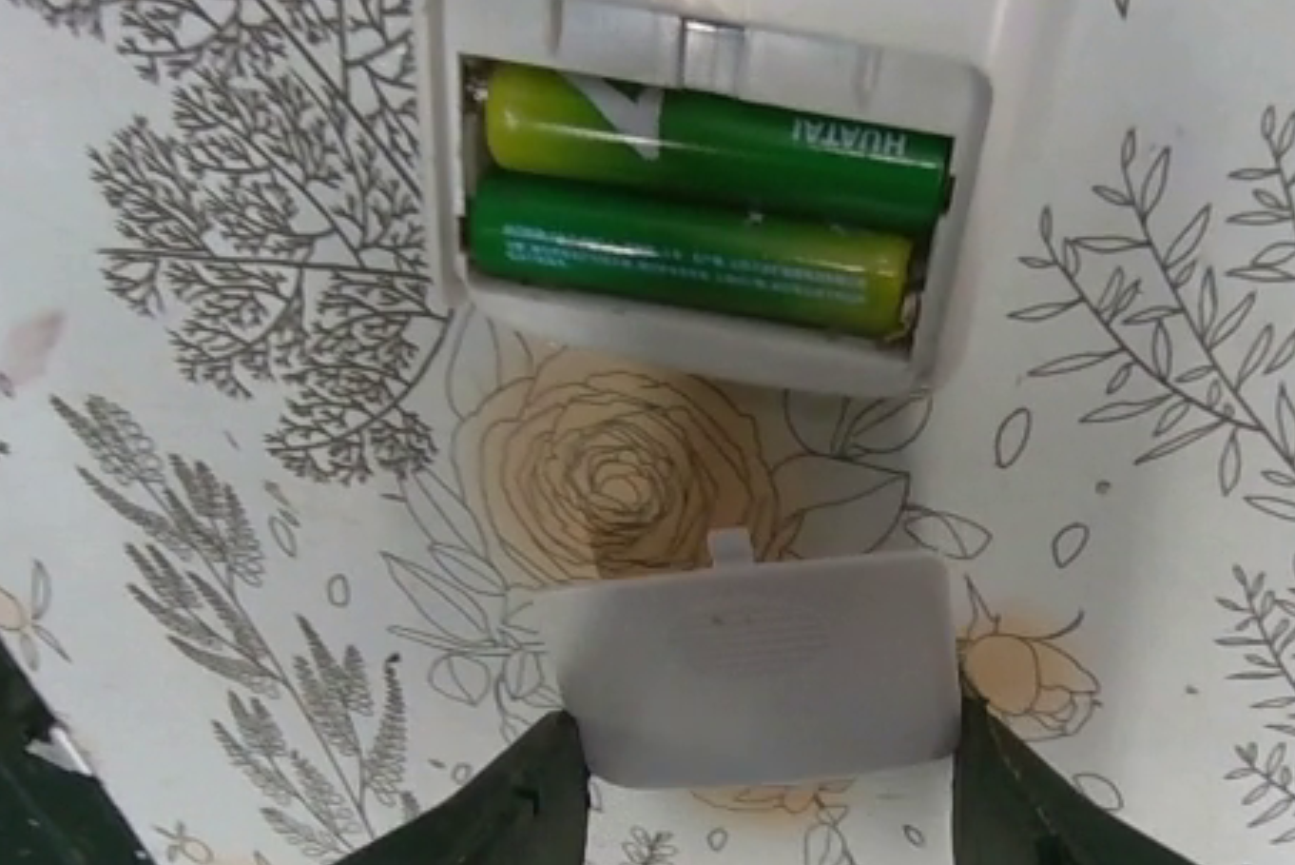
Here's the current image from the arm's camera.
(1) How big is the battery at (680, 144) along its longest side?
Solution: Somewhere around 4.2 cm.
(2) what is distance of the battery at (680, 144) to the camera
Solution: It's about 9.9 cm away.
